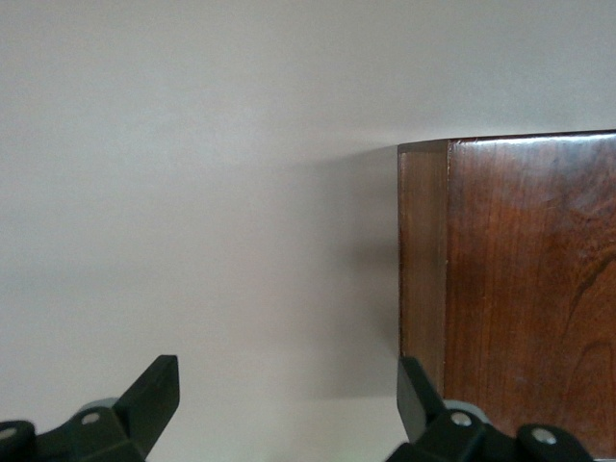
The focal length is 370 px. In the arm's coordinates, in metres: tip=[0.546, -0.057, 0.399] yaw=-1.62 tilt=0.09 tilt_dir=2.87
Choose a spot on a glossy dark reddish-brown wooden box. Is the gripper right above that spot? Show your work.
Glossy dark reddish-brown wooden box: pixel (507, 218)
Going straight down, the gripper lands at: (309, 230)
Gap right in the image ≈ 0.190 m
Gap up in the image ≈ 0.041 m
Image right, in the arm's axes = (cos(yaw), sin(yaw)) = (cos(-1.62), sin(-1.62)) = (-0.049, -0.999)
Image up, in the arm's axes = (-sin(yaw), cos(yaw)) = (0.999, -0.049)
Move = gap right · image right + gap up · image up = 0.190 · (-0.049, -0.999) + 0.041 · (0.999, -0.049) = (0.032, -0.192) m
New position = tip + move = (0.546, -0.057) + (0.032, -0.192) = (0.578, -0.249) m
Distance to move = √(0.032² + (-0.192)²) = 0.195 m
Lined up (within 0.02 m)? 0.195 ≥ 0.02, so no
